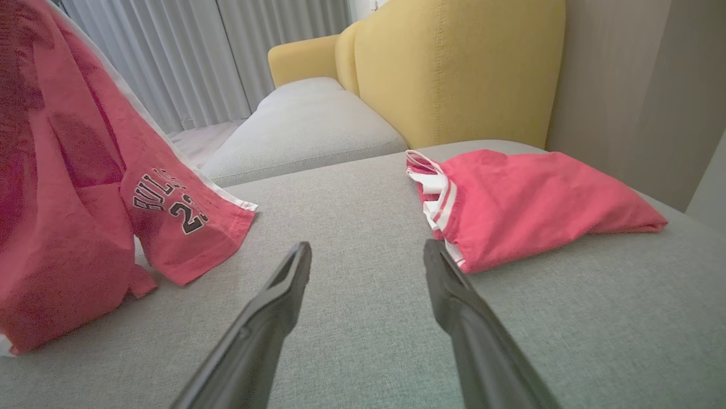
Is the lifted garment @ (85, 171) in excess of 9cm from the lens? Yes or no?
yes
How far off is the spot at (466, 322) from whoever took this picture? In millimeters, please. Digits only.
74
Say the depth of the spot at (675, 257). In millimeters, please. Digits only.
218
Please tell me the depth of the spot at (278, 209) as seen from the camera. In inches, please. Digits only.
13.8
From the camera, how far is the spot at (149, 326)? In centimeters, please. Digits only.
22.3
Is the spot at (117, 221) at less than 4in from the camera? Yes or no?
no
